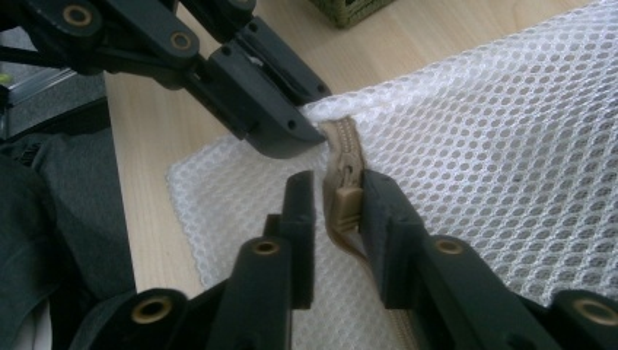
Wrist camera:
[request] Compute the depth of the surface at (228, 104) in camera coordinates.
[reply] ~12.5 centimeters
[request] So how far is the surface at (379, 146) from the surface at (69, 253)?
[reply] ~28.6 centimeters
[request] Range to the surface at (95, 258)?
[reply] ~27.6 centimeters
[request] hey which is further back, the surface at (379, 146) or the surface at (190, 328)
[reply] The surface at (379, 146)
